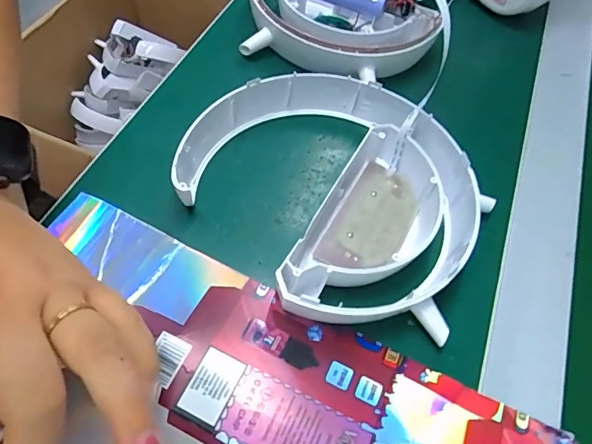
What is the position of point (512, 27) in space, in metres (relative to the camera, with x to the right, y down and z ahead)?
(0.185, -0.166, 0.393)

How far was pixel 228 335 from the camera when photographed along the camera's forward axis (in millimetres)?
227

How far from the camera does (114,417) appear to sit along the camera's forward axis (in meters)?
0.157

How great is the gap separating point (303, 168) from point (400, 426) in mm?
159

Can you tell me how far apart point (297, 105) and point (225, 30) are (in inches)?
4.17

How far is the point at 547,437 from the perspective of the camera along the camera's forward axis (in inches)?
8.55

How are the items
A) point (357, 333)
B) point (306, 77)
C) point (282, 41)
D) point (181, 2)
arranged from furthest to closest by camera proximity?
point (181, 2) > point (282, 41) > point (306, 77) > point (357, 333)

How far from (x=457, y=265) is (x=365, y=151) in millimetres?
90

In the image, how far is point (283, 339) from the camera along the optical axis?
22.9cm

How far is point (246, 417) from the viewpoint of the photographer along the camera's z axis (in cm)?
20.8

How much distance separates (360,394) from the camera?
218 mm

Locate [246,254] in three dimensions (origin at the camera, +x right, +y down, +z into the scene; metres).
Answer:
(-0.028, 0.018, 0.255)

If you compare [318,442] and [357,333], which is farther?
[357,333]

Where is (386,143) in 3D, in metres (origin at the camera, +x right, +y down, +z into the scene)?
(0.056, -0.049, 0.286)

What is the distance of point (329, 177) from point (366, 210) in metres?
0.036

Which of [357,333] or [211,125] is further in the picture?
[211,125]

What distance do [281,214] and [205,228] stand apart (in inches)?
1.79

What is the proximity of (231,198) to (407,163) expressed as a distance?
11.0cm

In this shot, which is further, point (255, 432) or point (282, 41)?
point (282, 41)

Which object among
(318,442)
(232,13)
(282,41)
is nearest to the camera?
(318,442)

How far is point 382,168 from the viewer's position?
0.955ft

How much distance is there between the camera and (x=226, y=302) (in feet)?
0.784

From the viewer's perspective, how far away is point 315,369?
8.73 inches
